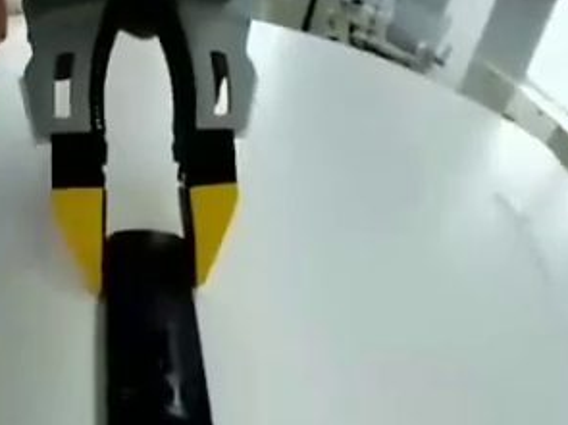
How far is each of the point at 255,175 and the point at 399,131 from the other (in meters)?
0.246

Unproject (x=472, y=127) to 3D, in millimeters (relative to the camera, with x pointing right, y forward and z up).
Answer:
(327, 638, 162)

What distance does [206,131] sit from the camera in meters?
0.161

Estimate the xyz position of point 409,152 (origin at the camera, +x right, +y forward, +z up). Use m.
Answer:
(0.133, 0.415, 0.068)

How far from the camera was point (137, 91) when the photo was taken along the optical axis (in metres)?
0.337

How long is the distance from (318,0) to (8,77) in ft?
6.089

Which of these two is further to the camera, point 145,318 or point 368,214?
point 368,214

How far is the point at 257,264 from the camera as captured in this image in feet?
0.704

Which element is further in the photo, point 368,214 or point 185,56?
point 368,214

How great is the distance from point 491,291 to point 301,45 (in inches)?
19.21

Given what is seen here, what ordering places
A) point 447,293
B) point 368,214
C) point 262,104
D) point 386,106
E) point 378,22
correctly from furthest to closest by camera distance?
point 378,22, point 386,106, point 262,104, point 368,214, point 447,293

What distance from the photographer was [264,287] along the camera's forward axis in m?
0.204

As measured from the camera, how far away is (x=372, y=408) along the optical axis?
6.80 inches

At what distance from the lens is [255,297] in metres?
0.197

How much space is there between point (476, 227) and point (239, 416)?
29.4cm

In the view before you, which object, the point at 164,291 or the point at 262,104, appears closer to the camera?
the point at 164,291

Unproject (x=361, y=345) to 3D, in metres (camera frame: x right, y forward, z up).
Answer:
(0.041, 0.198, -0.064)

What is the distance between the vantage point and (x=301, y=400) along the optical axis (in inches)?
6.41

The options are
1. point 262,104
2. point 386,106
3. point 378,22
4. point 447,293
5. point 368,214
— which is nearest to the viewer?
point 447,293

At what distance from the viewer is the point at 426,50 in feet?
8.442

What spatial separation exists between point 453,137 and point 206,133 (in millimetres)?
471

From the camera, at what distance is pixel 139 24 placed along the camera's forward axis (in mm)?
163
